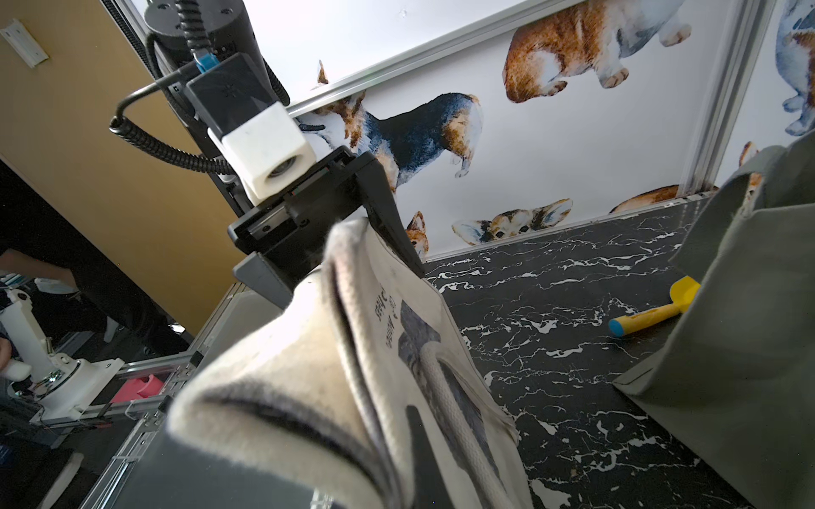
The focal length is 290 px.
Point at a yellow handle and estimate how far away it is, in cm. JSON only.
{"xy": [624, 325], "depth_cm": 42.5}
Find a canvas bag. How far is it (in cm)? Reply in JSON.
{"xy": [726, 386], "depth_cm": 28.8}
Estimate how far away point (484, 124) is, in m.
0.598
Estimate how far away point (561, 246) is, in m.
0.623
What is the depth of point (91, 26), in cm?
64.3
